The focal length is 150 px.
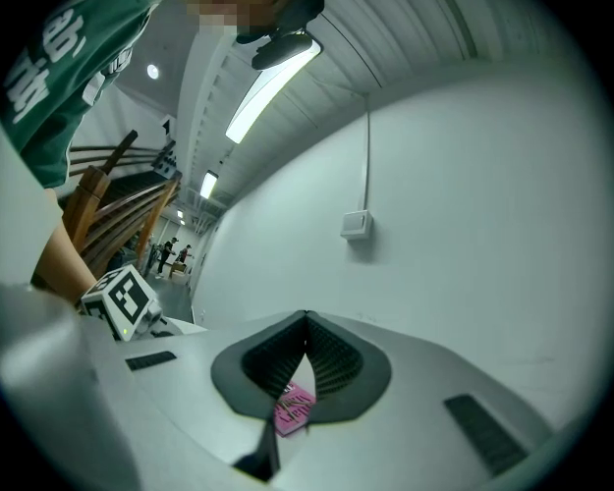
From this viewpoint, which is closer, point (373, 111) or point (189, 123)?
point (373, 111)

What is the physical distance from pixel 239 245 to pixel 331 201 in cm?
97.9

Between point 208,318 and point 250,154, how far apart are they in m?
1.88

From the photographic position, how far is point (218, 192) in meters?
2.48

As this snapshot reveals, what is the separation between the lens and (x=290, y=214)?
81.3 cm

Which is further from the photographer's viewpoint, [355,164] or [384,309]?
[355,164]

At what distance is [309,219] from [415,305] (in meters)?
0.52

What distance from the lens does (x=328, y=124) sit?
999 millimetres

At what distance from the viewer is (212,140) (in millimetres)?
1406

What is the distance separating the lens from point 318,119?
107.8 centimetres

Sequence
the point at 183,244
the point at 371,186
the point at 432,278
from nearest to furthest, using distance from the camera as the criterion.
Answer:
the point at 432,278 < the point at 371,186 < the point at 183,244

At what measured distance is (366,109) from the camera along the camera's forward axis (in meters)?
0.70

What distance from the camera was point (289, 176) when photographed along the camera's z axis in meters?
1.06

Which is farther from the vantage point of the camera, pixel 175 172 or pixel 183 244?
pixel 183 244

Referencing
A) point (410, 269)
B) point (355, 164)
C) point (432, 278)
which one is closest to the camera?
point (432, 278)

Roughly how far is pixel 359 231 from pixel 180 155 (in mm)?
2466

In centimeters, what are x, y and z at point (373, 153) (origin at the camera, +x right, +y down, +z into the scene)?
(28.3, -38.7, 53.3)

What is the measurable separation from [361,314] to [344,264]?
0.16 meters

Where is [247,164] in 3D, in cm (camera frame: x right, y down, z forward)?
(-79.7, -107.4, 173.5)

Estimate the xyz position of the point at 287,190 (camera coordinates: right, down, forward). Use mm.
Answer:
(-135, -375, 975)

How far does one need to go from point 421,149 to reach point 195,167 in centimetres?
279.9

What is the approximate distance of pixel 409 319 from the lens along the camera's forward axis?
0.27 metres

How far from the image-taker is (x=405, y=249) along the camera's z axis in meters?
0.34
